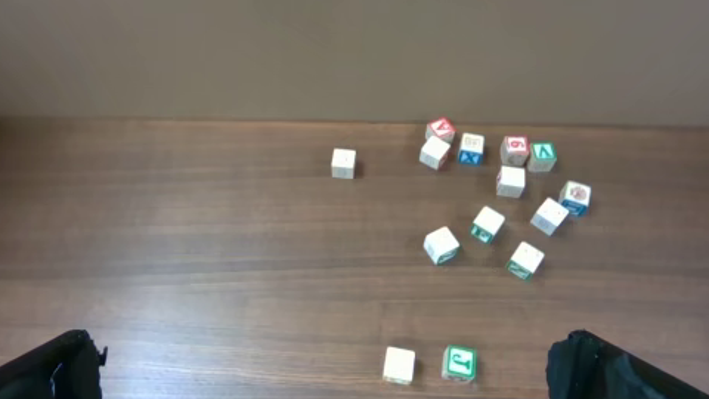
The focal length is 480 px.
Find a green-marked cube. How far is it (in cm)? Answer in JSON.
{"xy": [458, 361], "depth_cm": 51.4}
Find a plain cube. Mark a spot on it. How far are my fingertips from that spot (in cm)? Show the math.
Where the fingertips would meet: pixel (330, 355), depth ≈ 9.5 cm
Plain cube: pixel (399, 364), depth ≈ 51.5 cm
Forward = object depth − fingertip depth = 51.5 − 9.5 = 42.0 cm
Right of the fingertips ≈ 7.0 cm
Down from the fingertips ≈ 15.8 cm
Total distance = √(forward² + right² + down²) = √(42.0² + 7.0² + 15.8²) = 45.4 cm
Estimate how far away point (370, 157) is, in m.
0.70
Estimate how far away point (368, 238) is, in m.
0.63
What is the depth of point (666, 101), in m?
0.67
